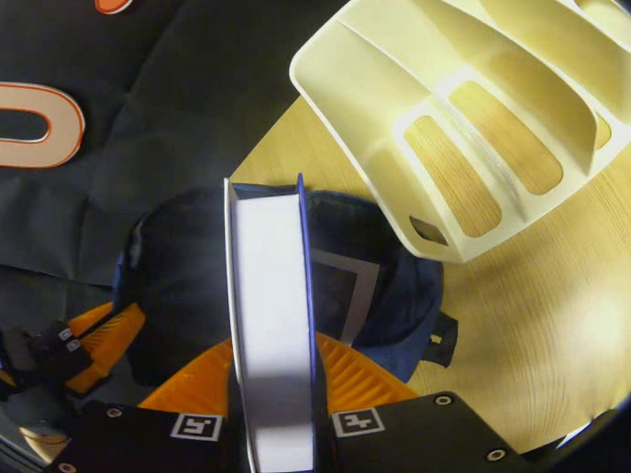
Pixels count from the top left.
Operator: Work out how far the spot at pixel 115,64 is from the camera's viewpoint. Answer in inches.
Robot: 10.8 inches
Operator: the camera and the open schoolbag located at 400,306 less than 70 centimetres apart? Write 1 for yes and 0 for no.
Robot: 1
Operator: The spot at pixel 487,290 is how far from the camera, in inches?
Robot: 10.6 inches
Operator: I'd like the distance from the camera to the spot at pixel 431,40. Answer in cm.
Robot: 23.6 centimetres
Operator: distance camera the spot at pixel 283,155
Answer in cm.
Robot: 52.8 centimetres
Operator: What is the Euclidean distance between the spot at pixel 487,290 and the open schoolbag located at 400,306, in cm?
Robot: 9.8 centimetres
